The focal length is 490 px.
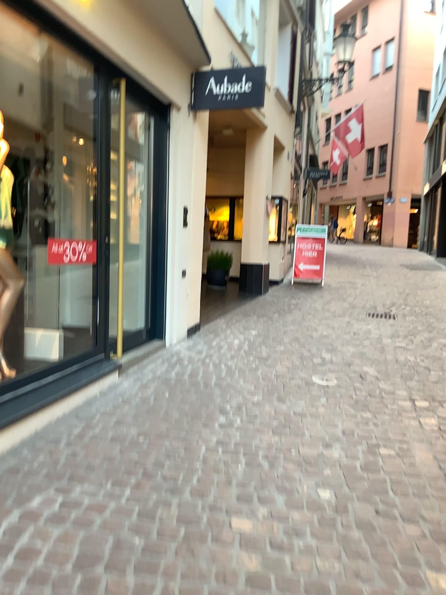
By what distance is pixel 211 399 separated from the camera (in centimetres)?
343

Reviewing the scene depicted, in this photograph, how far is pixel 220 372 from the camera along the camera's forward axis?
406 centimetres

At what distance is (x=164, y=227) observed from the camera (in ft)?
15.7

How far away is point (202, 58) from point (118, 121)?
1.43 meters

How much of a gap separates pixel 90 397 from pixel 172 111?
2.91 metres

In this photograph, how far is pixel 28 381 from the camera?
290 cm

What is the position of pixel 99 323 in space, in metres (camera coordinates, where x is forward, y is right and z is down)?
(3.80, -0.95, 0.25)

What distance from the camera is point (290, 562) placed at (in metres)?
1.86

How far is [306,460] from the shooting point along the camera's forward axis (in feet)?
8.68

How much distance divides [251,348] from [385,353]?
4.36 feet

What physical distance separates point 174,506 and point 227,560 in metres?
0.39

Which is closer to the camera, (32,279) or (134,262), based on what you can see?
(32,279)

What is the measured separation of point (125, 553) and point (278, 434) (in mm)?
1299

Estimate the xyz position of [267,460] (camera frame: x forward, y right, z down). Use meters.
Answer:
(2.62, 0.24, 0.90)

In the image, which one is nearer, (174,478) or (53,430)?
(174,478)

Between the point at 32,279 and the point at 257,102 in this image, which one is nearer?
the point at 32,279

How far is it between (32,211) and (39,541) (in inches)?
87.5

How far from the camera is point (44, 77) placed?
3.57m

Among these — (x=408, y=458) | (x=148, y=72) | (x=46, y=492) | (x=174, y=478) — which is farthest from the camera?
(x=148, y=72)

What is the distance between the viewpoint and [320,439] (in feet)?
9.53

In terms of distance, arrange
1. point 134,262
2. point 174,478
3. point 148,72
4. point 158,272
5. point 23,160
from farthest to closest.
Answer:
point 158,272 → point 134,262 → point 148,72 → point 23,160 → point 174,478

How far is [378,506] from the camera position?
2266 mm

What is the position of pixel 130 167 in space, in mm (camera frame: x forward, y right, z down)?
(4016, -753, -1011)
